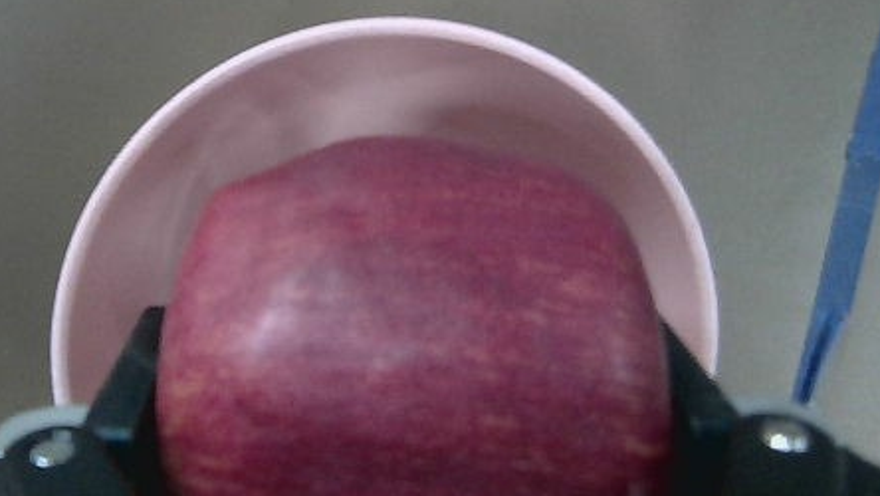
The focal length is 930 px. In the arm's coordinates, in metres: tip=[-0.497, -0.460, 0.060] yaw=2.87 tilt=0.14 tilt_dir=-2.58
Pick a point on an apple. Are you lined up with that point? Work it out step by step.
Apple: pixel (413, 399)
Going straight down, the gripper lands at: (392, 352)
Gap right in the picture ≈ -0.004 m
Gap up in the picture ≈ 0.011 m, after correcting for the viewing angle (in raw pixels, the point is below the landing spot)
Picture right, in the arm's axes = (cos(yaw), sin(yaw)) = (cos(2.87), sin(2.87)) = (-0.963, 0.268)
Picture up, in the arm's axes = (-sin(yaw), cos(yaw)) = (-0.268, -0.963)
Move = gap right · picture right + gap up · picture up = -0.004 · (-0.963, 0.268) + 0.011 · (-0.268, -0.963) = (0.001, -0.012) m
Goal = tip + move = (-0.497, -0.460) + (0.001, -0.012) = (-0.496, -0.472) m
Distance to move = √(0.001² + (-0.012)²) = 0.012 m
Lined up (within 0.02 m)? 0.012 < 0.02, so yes
